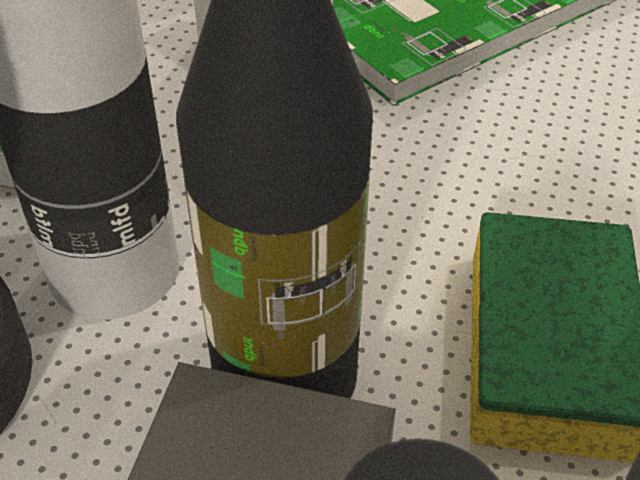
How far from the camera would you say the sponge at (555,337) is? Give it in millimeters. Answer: Looking through the camera, the sponge at (555,337) is about 350 mm away.
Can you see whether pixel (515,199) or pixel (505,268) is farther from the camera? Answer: As for pixel (515,199) and pixel (505,268), the farther away is pixel (515,199).
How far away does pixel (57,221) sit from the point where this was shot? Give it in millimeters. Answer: The depth of pixel (57,221) is 351 mm.
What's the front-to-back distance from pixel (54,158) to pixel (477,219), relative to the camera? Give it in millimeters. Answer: The additional distance from the camera to pixel (477,219), beyond pixel (54,158), is 112 mm.
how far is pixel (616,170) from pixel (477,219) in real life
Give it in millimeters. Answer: Straight-line distance, pixel (477,219) to pixel (616,170): 83 mm.
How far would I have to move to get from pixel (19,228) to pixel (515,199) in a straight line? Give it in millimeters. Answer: The direct distance between pixel (19,228) and pixel (515,199) works out to 241 mm.
